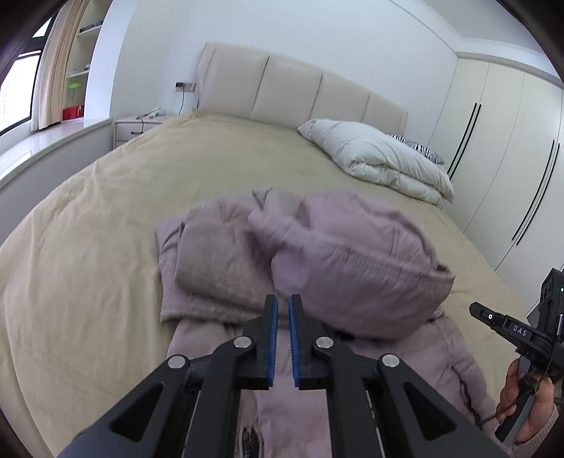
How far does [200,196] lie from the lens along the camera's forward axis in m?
0.398

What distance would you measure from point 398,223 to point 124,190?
46.2 centimetres

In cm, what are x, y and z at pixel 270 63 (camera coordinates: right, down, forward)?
(-8.1, -127.7, 112.5)

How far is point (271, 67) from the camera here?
1142 mm

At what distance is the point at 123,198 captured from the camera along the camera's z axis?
1.037 ft

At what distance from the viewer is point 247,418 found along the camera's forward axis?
13.1 centimetres

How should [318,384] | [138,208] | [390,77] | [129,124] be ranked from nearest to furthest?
[318,384], [138,208], [129,124], [390,77]

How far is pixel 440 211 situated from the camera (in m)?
0.989

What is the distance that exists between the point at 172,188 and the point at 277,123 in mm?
1261

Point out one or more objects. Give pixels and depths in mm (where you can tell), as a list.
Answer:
- folded white duvet (381, 162): 838 mm
- zebra-striped pillow (420, 148)
- mauve padded coat (226, 268): 202 mm
- nightstand (138, 127): 1087 mm
- headboard (289, 92): 1261 mm
- beige bed (106, 218): 263 mm

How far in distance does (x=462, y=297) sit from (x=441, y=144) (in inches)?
78.88

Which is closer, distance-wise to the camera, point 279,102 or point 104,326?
point 104,326

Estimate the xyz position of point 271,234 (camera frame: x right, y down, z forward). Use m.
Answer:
(-0.010, -0.009, 0.187)

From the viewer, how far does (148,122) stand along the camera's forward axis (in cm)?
108.7

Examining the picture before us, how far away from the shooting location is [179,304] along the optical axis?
0.179 m

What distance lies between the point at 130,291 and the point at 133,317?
0.121ft

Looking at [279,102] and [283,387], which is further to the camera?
[279,102]

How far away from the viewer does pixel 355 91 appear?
50.96 inches
